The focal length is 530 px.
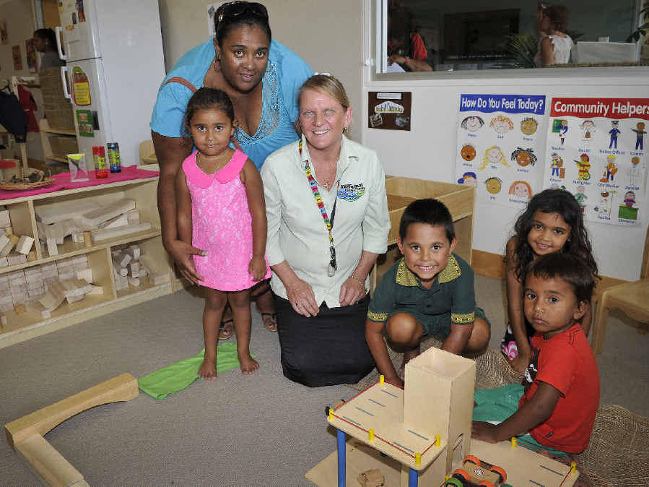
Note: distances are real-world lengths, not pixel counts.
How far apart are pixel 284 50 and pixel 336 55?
1.53m

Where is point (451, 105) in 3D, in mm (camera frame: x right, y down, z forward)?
(842, -912, 3503)

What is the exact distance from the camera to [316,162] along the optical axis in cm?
224

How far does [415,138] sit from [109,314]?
2322 mm

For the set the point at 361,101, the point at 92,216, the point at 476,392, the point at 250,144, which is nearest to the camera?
the point at 476,392

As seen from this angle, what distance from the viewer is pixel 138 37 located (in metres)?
4.65

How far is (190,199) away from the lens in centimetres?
228

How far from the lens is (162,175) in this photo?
7.75 feet

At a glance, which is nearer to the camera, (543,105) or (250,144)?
(250,144)

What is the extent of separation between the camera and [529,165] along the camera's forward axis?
3.26m

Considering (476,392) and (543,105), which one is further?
(543,105)

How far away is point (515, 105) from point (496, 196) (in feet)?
1.89

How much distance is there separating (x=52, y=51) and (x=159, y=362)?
14.3ft

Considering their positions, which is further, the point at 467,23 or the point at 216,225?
the point at 467,23

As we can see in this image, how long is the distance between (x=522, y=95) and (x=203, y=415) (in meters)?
2.55

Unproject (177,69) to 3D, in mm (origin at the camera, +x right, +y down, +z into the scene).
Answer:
(-662, -784, 2370)

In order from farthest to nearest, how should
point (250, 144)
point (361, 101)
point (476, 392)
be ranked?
point (361, 101)
point (250, 144)
point (476, 392)

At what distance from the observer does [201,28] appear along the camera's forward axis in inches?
187

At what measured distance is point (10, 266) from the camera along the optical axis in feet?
8.87

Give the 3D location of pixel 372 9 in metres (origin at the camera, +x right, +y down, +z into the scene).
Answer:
(0.34, -1.62, 3.66)

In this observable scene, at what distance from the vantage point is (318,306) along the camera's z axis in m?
2.34

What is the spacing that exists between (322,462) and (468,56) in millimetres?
2754

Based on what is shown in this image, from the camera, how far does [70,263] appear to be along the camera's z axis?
3.19 m
